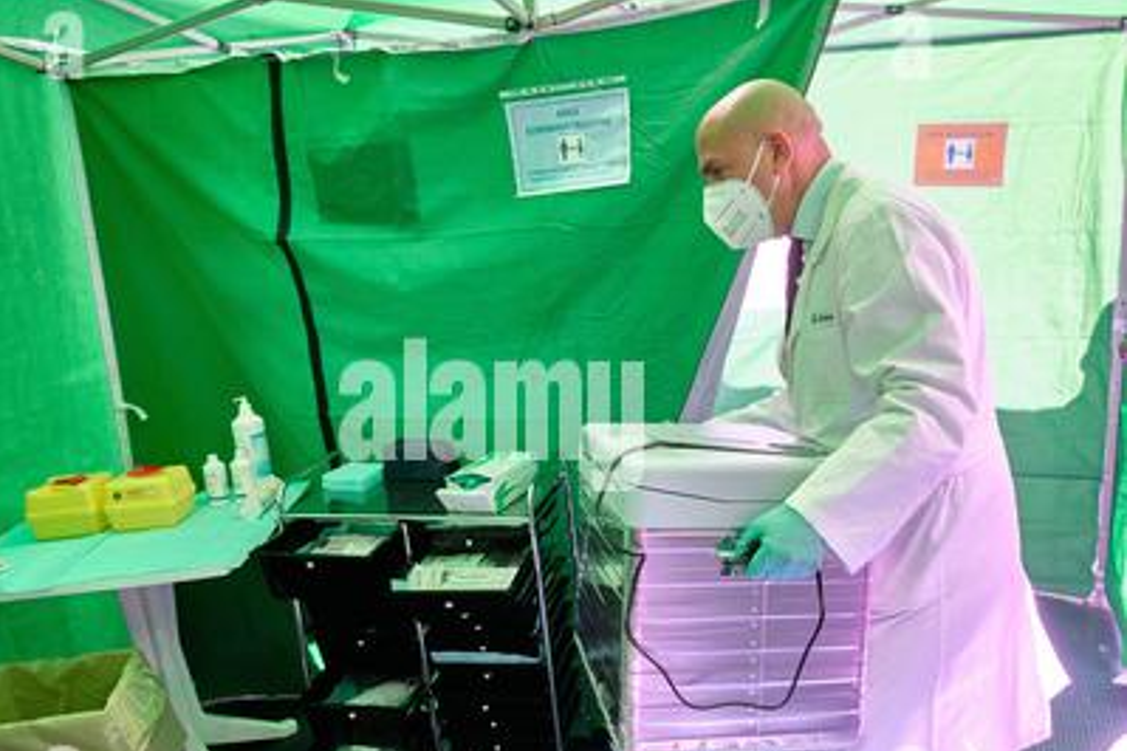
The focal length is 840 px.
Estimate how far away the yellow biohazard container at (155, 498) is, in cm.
189.7
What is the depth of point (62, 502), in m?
1.888
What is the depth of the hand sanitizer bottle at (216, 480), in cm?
204.7
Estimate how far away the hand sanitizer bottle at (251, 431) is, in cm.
201.2
